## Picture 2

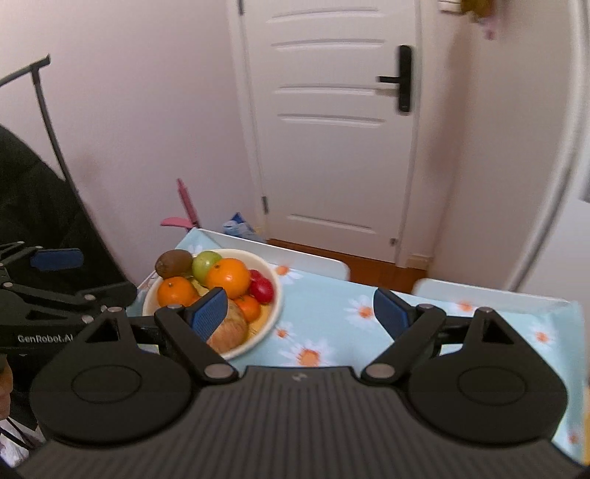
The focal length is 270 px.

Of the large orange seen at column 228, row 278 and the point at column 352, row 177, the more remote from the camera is the point at column 352, row 177.
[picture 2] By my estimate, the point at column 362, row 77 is 38.2 inches from the camera.
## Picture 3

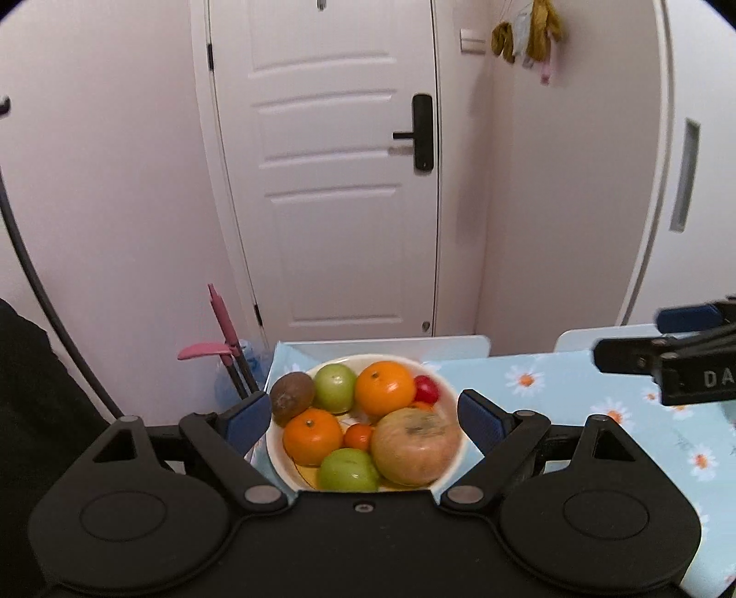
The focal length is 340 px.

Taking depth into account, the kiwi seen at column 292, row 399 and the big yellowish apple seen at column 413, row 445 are 4.6 inches apart.
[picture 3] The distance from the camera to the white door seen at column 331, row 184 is 44.8 inches.
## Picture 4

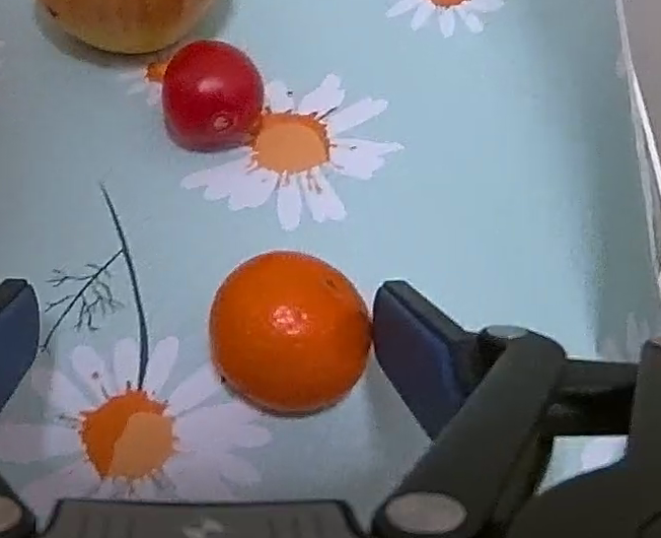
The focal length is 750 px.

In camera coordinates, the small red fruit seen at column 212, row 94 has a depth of 8.1 inches.
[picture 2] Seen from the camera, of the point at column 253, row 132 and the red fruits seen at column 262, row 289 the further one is the point at column 253, row 132.
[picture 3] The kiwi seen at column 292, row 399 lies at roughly 11.9 inches from the camera.
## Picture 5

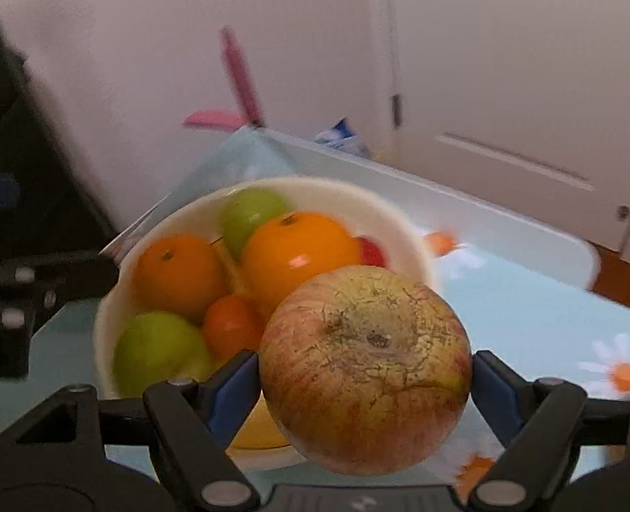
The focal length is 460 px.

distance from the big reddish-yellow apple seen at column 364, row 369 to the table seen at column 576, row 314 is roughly 7.6 inches
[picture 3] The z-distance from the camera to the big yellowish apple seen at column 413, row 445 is 10.1 inches.
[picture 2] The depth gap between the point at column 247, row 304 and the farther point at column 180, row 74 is 20.1 inches.
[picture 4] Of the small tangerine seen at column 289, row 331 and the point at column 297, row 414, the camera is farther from the point at column 297, row 414.
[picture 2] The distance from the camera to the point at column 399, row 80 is 35.4 inches.
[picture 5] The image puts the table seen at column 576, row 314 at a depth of 9.6 inches.
